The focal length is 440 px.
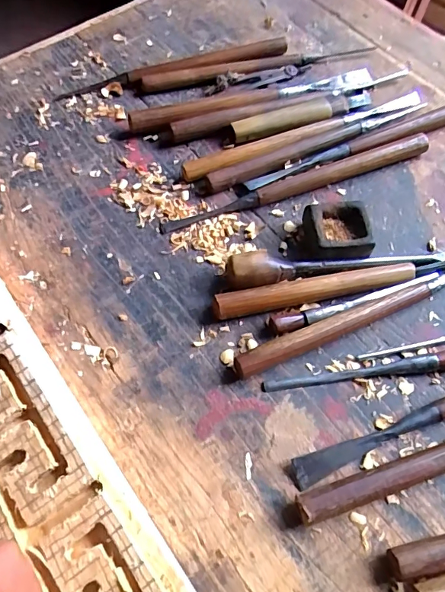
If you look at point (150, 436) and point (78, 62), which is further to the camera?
point (78, 62)

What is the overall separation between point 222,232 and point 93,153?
14.6 cm

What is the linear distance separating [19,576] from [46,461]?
65 millimetres

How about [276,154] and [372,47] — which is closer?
[276,154]

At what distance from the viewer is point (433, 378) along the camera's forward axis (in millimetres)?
321

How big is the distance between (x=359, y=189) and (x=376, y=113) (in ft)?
0.300

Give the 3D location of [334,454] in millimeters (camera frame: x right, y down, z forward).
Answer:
(74, 105, 290)

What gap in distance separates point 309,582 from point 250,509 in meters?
0.052

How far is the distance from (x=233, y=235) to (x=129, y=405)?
0.162 metres

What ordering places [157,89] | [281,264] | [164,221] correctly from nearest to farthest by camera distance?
[281,264] → [164,221] → [157,89]

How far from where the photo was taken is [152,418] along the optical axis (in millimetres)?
303

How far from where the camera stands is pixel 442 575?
0.832 feet

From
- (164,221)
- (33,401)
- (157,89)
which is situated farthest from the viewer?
(157,89)

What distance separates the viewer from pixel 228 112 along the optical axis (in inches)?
16.32

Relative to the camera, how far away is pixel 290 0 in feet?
1.714

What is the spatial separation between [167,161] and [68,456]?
26.7 cm

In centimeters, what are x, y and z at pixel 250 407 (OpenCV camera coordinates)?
(1.9, 7.8, 30.8)

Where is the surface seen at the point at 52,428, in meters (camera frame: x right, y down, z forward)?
(-0.103, 0.081, 0.268)

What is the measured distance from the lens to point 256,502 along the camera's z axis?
280 mm

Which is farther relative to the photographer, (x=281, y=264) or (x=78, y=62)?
(x=78, y=62)

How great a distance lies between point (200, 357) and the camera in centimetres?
32.4

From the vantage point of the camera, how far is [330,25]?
0.499 m

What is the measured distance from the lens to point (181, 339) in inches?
13.00
